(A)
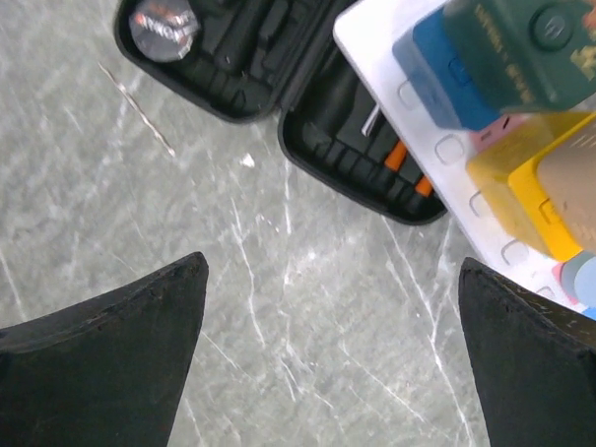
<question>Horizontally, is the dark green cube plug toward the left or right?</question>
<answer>right</answer>
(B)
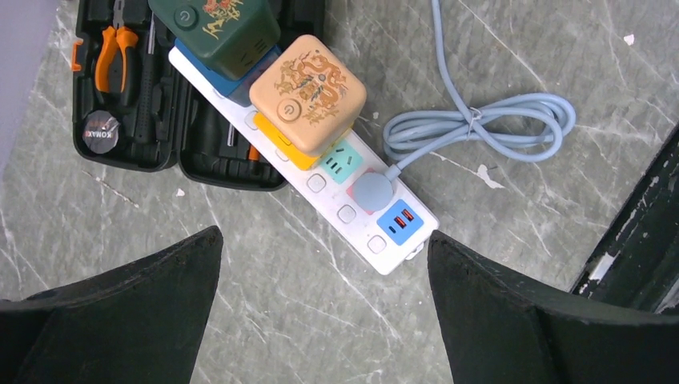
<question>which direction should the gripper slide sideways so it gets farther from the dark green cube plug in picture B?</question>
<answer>right</answer>
